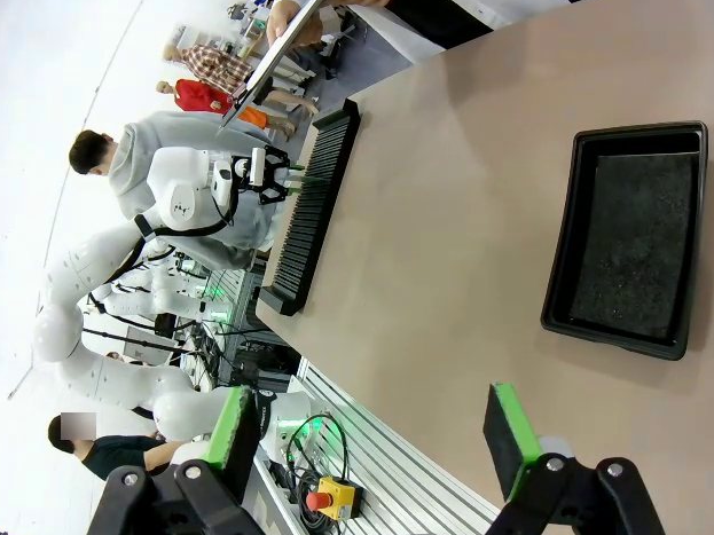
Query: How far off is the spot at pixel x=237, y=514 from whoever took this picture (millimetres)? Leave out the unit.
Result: 81
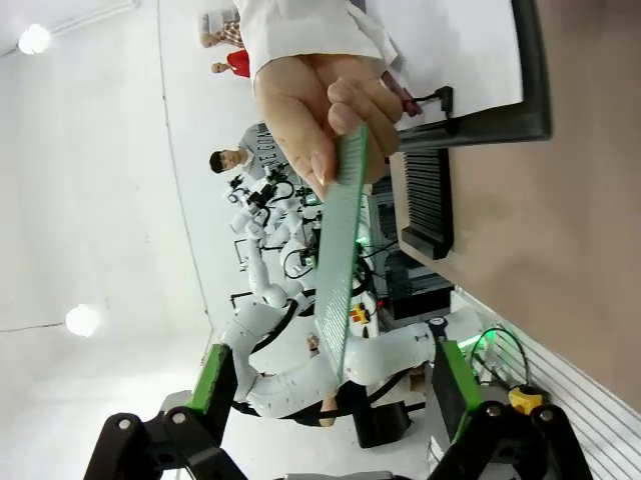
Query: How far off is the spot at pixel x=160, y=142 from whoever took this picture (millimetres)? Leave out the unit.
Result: 4322
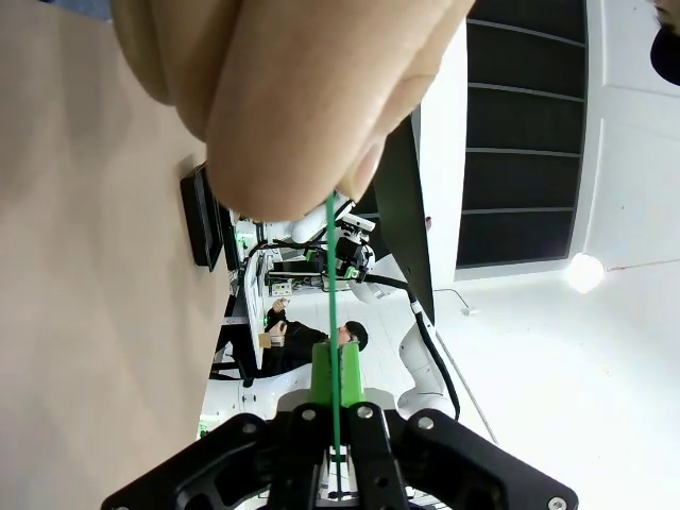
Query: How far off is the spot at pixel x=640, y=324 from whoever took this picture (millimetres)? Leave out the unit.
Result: 4124
